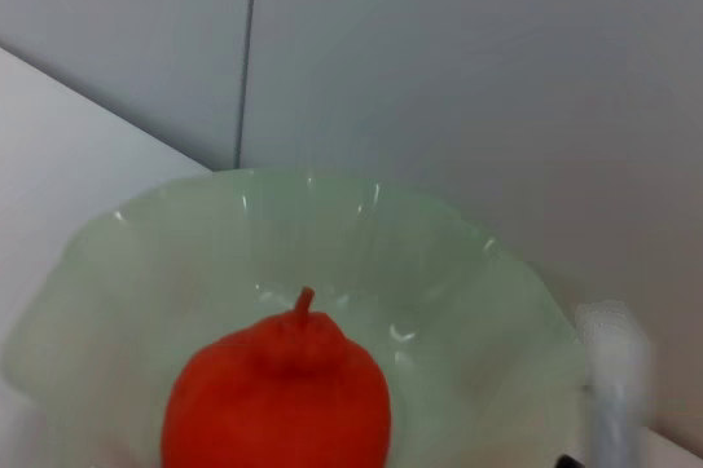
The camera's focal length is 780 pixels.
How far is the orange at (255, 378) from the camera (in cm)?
28.2
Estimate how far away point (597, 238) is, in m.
0.358
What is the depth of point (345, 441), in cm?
26.9
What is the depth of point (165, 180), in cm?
45.7
